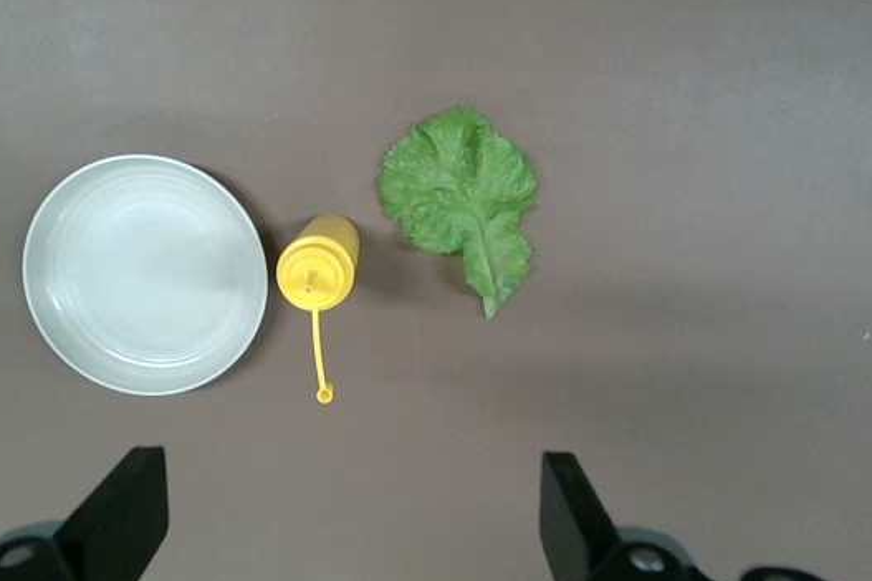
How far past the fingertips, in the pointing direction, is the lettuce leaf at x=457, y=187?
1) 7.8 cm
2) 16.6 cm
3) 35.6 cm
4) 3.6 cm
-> 3
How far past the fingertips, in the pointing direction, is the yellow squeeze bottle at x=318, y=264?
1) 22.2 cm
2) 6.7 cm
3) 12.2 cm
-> 1
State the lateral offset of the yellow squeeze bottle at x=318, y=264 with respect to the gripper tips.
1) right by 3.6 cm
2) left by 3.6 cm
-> 2
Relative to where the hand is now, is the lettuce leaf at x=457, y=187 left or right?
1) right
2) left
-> 1
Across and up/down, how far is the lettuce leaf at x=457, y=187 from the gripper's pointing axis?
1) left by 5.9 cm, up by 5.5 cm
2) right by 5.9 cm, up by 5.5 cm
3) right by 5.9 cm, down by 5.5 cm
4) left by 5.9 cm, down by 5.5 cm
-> 2
